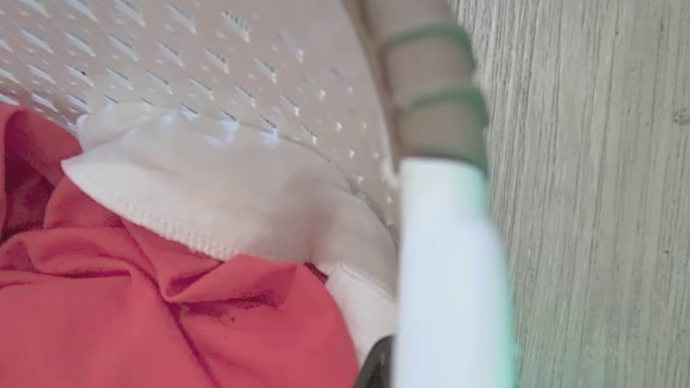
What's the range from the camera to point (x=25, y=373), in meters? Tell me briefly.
I'd estimate 0.190 meters.
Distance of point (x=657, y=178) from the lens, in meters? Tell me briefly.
Estimated at 0.205 meters.
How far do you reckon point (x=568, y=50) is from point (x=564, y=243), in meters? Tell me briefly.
The distance is about 0.075 meters.
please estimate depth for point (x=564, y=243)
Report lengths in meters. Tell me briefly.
That's 0.212 meters.
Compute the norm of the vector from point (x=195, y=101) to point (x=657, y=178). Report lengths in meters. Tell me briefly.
I'd say 0.165 meters.
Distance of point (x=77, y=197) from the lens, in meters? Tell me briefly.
Close to 0.213 meters.
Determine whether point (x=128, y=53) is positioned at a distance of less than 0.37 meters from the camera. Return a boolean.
true
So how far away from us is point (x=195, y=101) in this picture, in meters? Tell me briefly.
It's roughly 0.198 meters from the lens.
